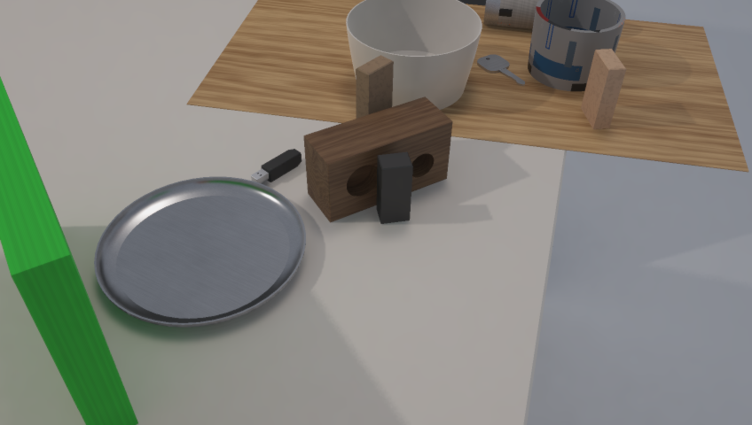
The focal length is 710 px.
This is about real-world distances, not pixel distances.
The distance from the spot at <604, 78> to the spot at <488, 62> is 141 mm.
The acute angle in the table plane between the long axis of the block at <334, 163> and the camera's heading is 59 degrees.
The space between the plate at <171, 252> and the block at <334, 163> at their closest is 21 mm.
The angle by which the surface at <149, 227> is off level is 0 degrees.
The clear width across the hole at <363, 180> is 29 mm.
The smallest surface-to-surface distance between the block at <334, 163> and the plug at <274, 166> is 30 mm.
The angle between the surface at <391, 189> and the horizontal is 90 degrees.
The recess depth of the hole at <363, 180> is 13 mm.
